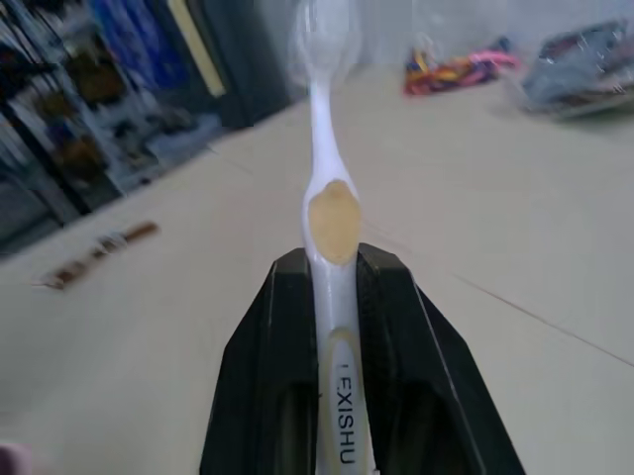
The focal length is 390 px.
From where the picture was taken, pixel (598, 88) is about 38.5 cm away.
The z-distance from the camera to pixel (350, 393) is 7.3 cm.
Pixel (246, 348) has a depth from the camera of 6.3 cm.
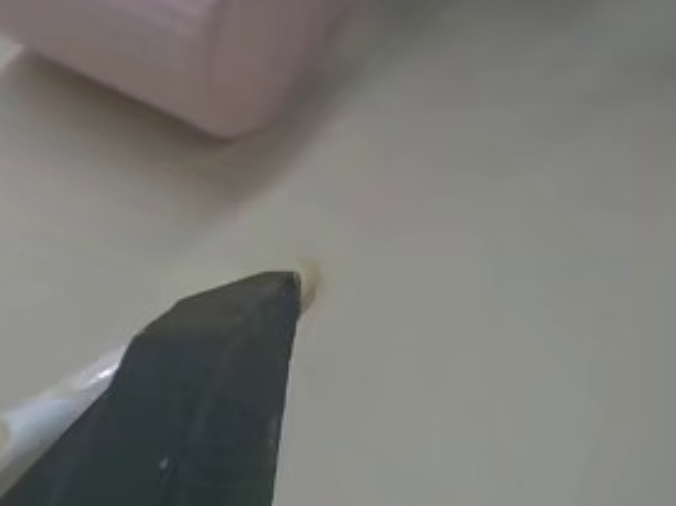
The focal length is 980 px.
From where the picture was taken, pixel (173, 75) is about 28.5 cm away.
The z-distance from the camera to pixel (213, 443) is 7.3 cm.
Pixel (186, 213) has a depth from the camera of 30.8 cm.
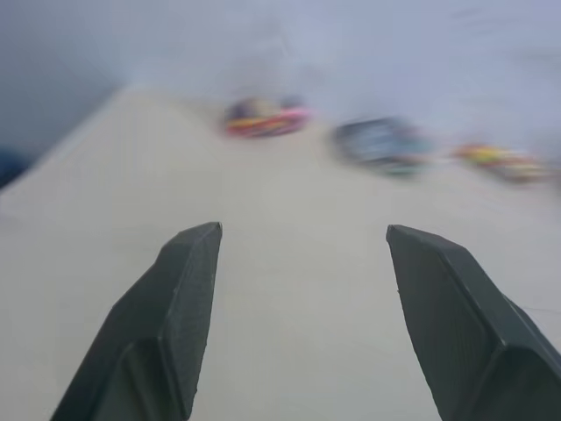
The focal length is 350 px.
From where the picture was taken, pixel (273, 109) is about 61.6 cm away.
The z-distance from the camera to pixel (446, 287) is 7.0 cm.
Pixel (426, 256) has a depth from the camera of 7.9 cm.
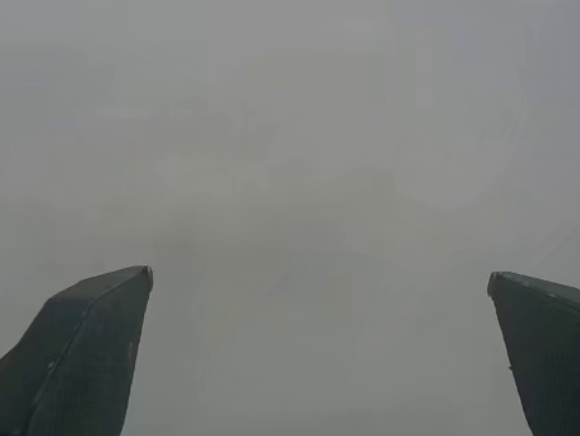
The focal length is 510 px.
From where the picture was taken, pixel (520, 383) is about 8.6 cm away.
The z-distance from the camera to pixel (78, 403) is 6.5 cm.
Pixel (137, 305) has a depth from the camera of 9.1 cm.
